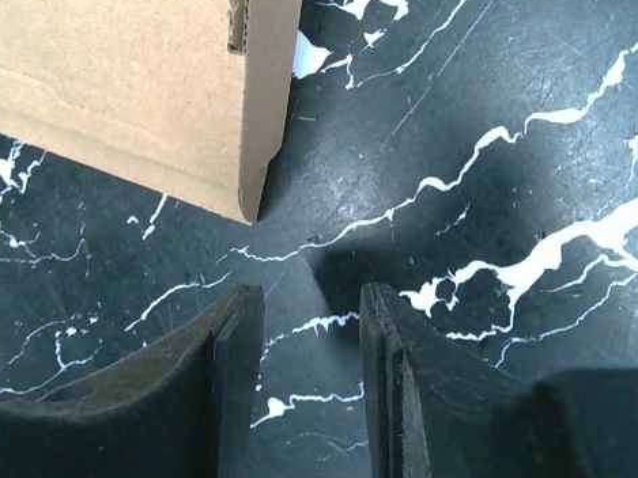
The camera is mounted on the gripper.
Operator: Depth comparison between pixel (176, 311) and pixel (495, 215): which is farther?
Robot: Pixel (176, 311)
Operator: Pixel (124, 33) is how far from the camera? Report lengths in millimetres.
Robot: 139 millimeters
Operator: Find the depth of pixel (378, 270). Report lengths in millimetres.
Robot: 174 millimeters
Operator: Estimate how far from the lens pixel (414, 455) is. Report lengths in millimetres.
Robot: 75 millimeters
Operator: What's the camera depth reading for pixel (563, 106)? Report lengths in millimetres.
Robot: 148 millimeters
Operator: depth from camera for pixel (378, 148)
Report lengths in millimetres.
Robot: 168 millimeters
Operator: Measure the straight-line distance from pixel (563, 106) to pixel (378, 270). Report lengths in millimetres.
Robot: 74 millimeters
